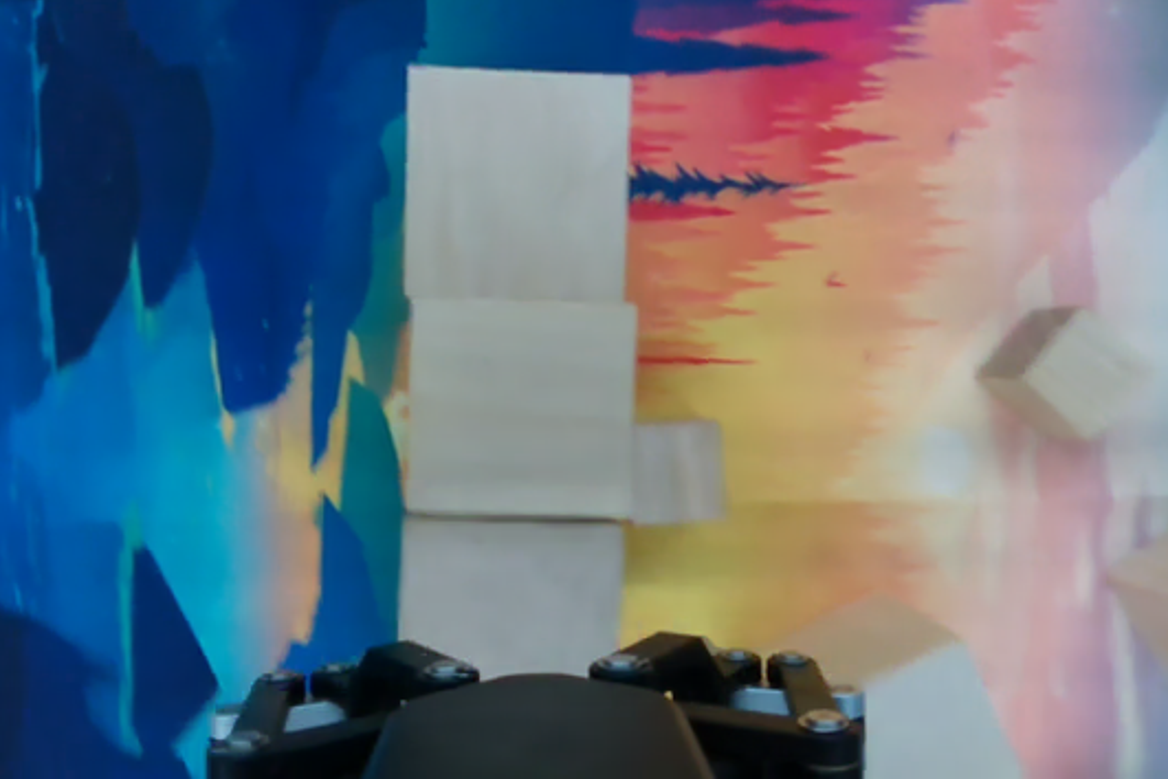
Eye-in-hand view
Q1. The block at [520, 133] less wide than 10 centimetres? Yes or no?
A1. Yes.

